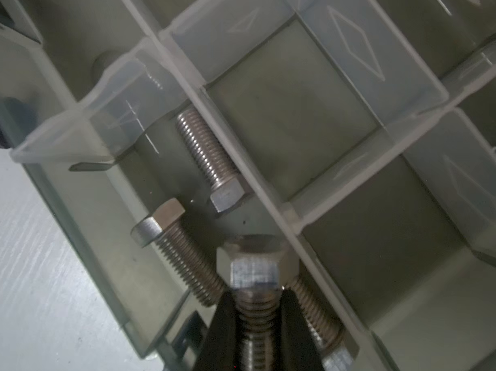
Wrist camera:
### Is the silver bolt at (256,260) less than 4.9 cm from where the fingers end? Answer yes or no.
Yes.

